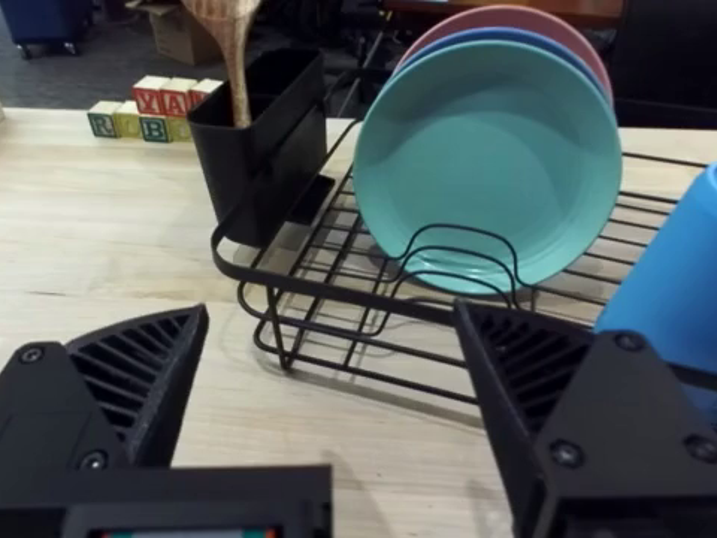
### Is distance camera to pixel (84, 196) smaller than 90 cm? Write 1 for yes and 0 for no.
1

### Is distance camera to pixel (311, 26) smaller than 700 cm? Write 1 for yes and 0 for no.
1

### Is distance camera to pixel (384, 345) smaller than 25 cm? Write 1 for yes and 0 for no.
0

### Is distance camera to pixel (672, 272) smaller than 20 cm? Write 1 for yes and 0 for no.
0

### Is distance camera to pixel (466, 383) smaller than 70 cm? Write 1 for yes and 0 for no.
1

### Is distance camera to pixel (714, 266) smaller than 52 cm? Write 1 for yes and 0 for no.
1

